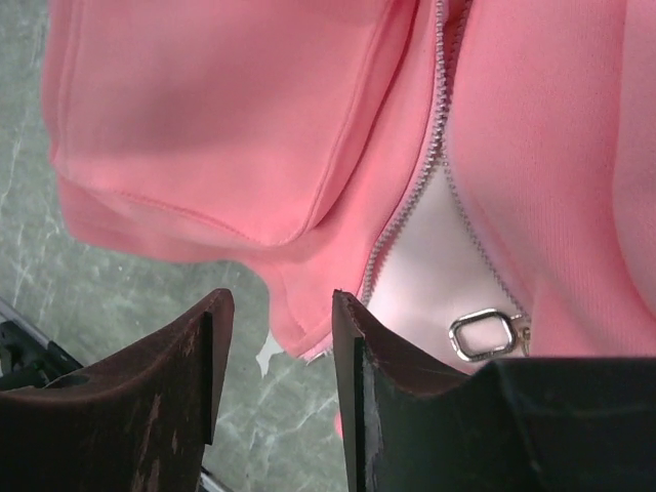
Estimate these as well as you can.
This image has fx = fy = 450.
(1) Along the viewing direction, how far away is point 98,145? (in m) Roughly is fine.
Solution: 0.21 meters
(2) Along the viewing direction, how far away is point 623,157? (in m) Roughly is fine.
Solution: 0.10 meters
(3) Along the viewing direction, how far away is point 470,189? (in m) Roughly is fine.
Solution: 0.15 meters
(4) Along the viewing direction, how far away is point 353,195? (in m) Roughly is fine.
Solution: 0.20 meters
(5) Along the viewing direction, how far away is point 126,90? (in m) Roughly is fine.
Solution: 0.19 meters
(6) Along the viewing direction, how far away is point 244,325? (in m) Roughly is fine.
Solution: 0.28 meters
